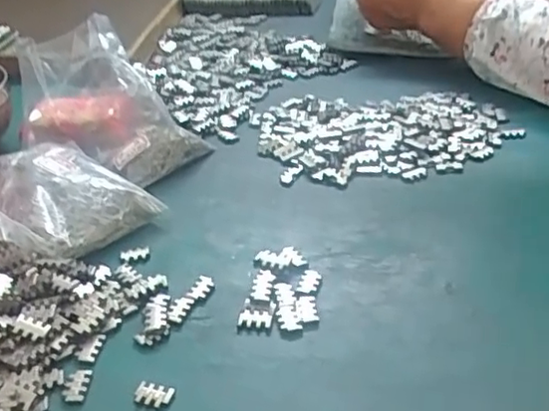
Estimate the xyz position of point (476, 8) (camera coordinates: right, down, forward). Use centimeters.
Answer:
(18.8, -18.4, 59.5)

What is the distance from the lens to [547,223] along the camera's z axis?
0.437m

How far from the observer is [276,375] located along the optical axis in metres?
0.337

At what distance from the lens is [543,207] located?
45.1cm

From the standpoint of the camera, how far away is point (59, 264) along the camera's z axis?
397mm

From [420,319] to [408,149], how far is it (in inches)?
7.01

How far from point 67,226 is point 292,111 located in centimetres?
24.0

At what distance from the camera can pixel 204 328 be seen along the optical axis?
0.370 metres

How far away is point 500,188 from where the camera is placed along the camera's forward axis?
1.550 feet

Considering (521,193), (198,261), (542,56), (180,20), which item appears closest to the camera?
(198,261)

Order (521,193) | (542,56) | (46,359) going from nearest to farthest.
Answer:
(46,359)
(521,193)
(542,56)

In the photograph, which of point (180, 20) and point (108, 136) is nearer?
point (108, 136)

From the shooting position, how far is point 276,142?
1.745ft

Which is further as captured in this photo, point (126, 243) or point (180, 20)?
point (180, 20)

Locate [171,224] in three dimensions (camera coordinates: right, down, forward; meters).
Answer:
(-0.073, 0.013, 0.449)

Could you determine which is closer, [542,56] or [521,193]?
[521,193]

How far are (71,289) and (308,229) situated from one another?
0.161 metres

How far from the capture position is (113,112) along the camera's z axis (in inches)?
21.09

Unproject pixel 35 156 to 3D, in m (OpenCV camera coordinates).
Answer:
(-0.175, -0.036, 0.463)

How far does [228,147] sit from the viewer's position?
0.536 metres

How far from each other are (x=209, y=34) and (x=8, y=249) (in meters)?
0.403

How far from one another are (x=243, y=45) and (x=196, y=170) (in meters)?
0.244
